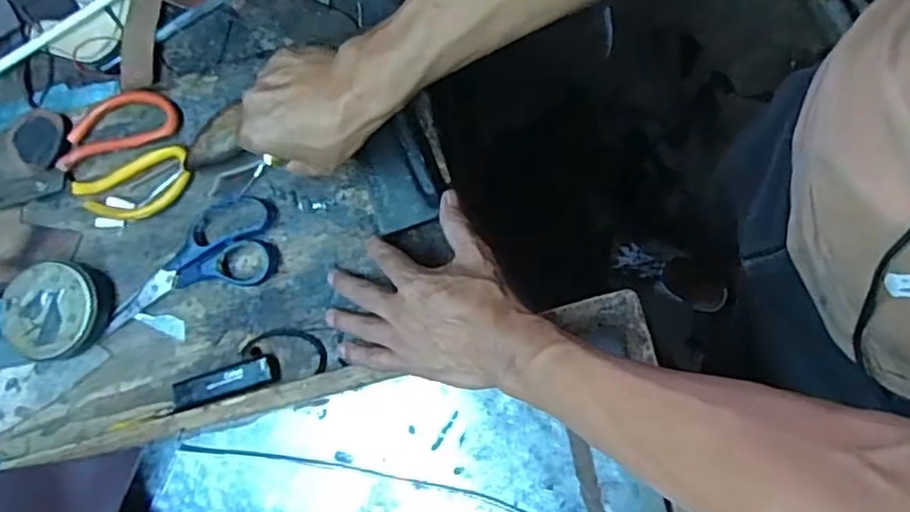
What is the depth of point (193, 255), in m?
0.52
